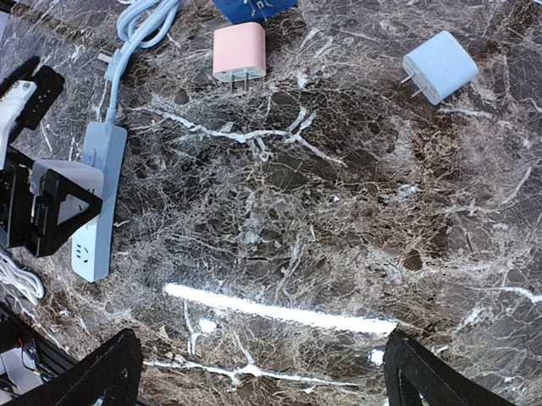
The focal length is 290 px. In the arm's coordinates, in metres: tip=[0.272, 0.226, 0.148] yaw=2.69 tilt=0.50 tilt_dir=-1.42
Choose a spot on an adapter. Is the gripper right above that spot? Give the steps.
Adapter: at (439, 65)
Spot straight below the gripper: (315, 261)
Offset right in the image ≈ 0.097 m
Offset up in the image ≈ 0.146 m
Image right, in the arm's axes = (cos(yaw), sin(yaw)) = (cos(2.69), sin(2.69)) = (-0.900, 0.436)
Image up, in the arm's axes = (-sin(yaw), cos(yaw)) = (-0.436, -0.900)
Move = offset right * image right + offset up * image up = 0.097 * (-0.900, 0.436) + 0.146 * (-0.436, -0.900) = (-0.151, -0.089) m
New position = tip + move = (0.272, 0.226) + (-0.151, -0.089) = (0.121, 0.137) m
Distance to move = sqrt((-0.151)^2 + (-0.089)^2) = 0.175 m
Lined up (within 0.02 m)? 0.175 >= 0.02, so no
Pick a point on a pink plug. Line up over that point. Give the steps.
Pink plug: at (240, 44)
Spot straight below the gripper: (315, 261)
Offset right in the image ≈ -0.054 m
Offset up in the image ≈ 0.175 m
Image right, in the arm's axes = (cos(yaw), sin(yaw)) = (cos(2.69), sin(2.69)) = (-0.900, 0.436)
Image up, in the arm's axes = (-sin(yaw), cos(yaw)) = (-0.436, -0.900)
Move = offset right * image right + offset up * image up = -0.054 * (-0.900, 0.436) + 0.175 * (-0.436, -0.900) = (-0.028, -0.181) m
New position = tip + move = (0.272, 0.226) + (-0.028, -0.181) = (0.244, 0.045) m
Distance to move = sqrt((-0.028)^2 + (-0.181)^2) = 0.183 m
Already lined up (within 0.02 m)? 0.183 >= 0.02, so no
